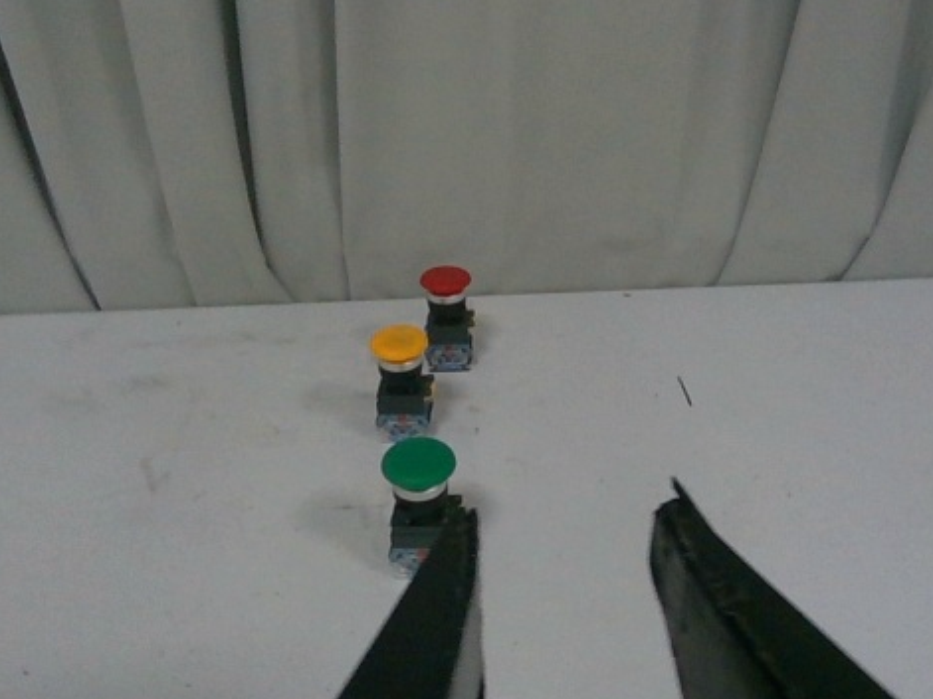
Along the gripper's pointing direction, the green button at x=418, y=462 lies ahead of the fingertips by 24 centimeters.
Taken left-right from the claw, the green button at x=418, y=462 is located 4 centimeters left.
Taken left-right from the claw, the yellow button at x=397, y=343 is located 6 centimeters left.
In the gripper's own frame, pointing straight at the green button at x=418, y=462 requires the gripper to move down.
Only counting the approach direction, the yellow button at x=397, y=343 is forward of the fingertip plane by 37 centimeters.
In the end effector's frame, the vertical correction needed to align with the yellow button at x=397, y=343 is 19 centimeters down.
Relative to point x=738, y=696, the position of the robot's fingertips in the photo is higher.
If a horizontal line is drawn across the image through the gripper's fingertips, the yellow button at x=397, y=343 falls above it.
